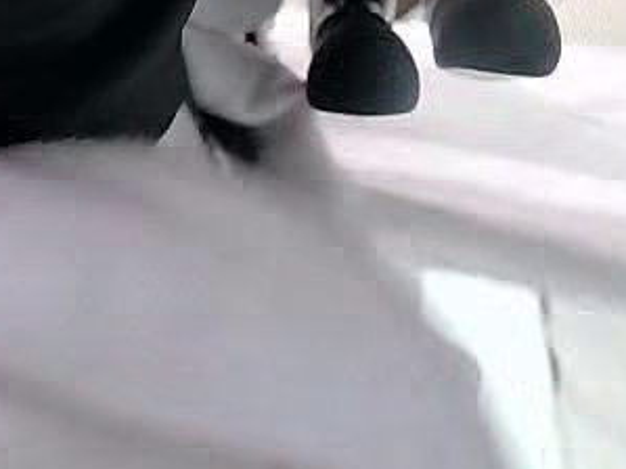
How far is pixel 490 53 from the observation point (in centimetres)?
13.7

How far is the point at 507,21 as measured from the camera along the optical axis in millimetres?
135

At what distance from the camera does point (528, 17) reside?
0.136m

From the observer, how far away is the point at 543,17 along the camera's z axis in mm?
138

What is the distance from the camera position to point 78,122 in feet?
0.282

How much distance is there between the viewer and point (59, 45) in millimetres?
75

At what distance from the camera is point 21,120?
0.084 metres

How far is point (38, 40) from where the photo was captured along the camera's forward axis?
73 mm

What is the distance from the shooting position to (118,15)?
7.8 centimetres
